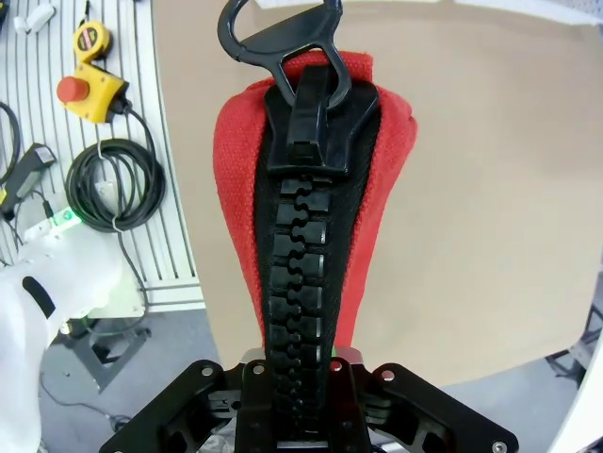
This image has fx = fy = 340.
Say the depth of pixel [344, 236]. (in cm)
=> Approximately 8 cm.
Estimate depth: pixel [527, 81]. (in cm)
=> Approximately 32 cm.
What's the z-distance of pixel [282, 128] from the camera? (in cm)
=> Approximately 8 cm.
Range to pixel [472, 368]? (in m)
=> Approximately 0.45 m.
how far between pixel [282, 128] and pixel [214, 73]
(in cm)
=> Approximately 29 cm.
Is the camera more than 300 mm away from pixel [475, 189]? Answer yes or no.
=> Yes.
